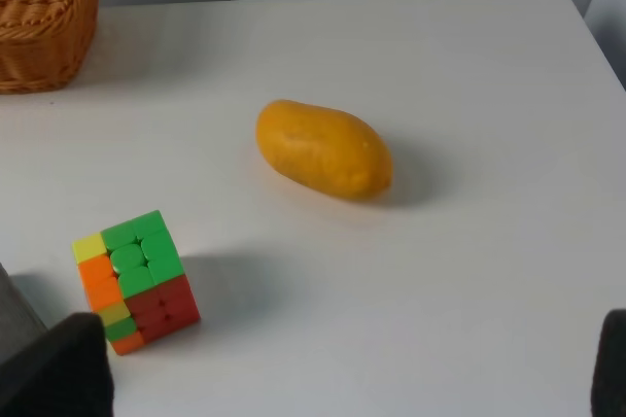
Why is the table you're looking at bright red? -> It isn't red; it's white or pale grey.
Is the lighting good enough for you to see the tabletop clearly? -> Yes, the tabletop is evenly lit with only soft shadows.
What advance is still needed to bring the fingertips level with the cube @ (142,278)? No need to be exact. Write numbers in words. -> twenty-one centimetres
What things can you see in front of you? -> A puzzle cube, a yellow-orange fruit, part of a wicker basket and a grey object at the left edge
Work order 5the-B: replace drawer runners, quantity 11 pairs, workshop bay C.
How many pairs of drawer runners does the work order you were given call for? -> 11 pairs
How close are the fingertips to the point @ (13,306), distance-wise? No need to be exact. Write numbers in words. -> thirty-three centimetres
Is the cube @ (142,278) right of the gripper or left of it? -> left
